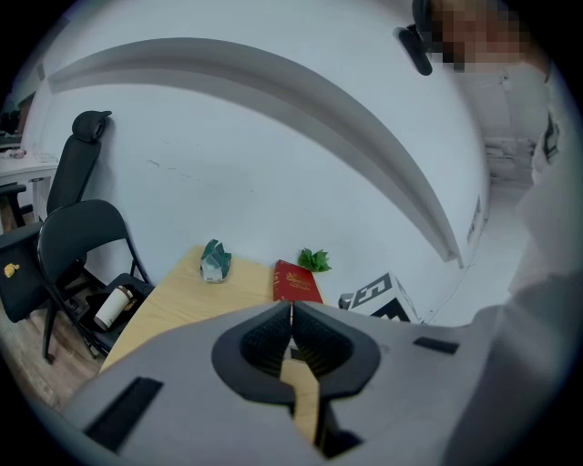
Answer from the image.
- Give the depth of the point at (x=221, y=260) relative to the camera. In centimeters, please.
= 42
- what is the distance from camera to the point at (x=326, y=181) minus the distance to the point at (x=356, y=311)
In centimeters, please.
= 45
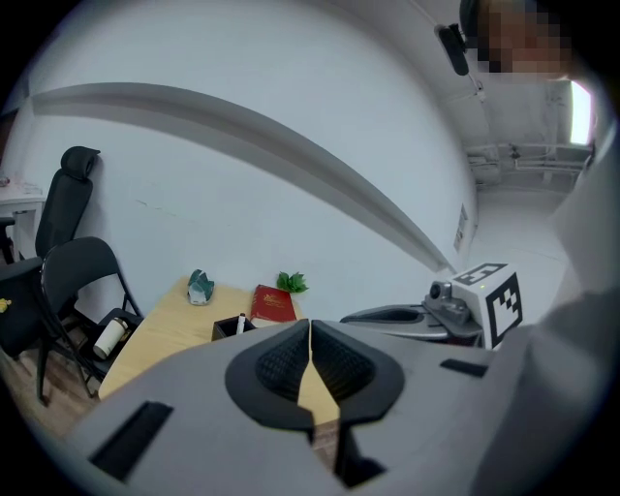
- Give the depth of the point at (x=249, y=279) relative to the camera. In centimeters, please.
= 71
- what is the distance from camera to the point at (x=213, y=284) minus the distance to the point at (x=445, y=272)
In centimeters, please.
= -103
